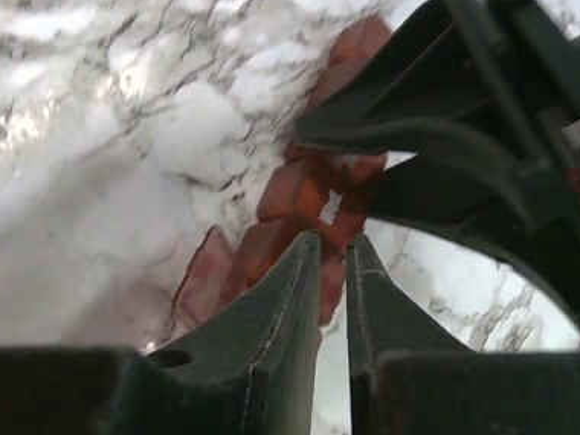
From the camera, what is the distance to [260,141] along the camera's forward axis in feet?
0.809

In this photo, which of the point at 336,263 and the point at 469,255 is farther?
the point at 469,255

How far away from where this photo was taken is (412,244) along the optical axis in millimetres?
303

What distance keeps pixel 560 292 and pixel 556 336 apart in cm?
23.7

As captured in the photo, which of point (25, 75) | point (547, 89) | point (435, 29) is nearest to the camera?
point (547, 89)

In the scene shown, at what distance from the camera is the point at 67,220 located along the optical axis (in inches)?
7.62

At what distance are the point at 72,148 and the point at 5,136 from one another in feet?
0.064

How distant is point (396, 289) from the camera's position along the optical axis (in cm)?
10.6

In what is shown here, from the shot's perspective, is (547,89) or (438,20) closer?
(547,89)

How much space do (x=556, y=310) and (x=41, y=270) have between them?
0.334 meters

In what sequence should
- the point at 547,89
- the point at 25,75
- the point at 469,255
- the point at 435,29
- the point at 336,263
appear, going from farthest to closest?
the point at 469,255 → the point at 336,263 → the point at 435,29 → the point at 25,75 → the point at 547,89

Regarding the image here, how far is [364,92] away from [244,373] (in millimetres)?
167

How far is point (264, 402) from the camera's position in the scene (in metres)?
0.077

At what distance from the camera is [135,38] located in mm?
215

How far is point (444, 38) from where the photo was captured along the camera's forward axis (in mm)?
192

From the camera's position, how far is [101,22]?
0.208 meters

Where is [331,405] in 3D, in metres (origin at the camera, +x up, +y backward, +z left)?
(-0.078, -0.255, -0.018)

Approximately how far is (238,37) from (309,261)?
143mm

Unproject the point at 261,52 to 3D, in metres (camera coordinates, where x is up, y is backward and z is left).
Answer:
(0.070, -0.253, 0.012)

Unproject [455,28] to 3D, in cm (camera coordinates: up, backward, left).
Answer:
(6.3, -18.9, -5.5)

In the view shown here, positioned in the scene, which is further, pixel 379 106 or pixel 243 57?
pixel 243 57

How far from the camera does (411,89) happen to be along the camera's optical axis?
0.662 ft

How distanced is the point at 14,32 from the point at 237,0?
0.092m
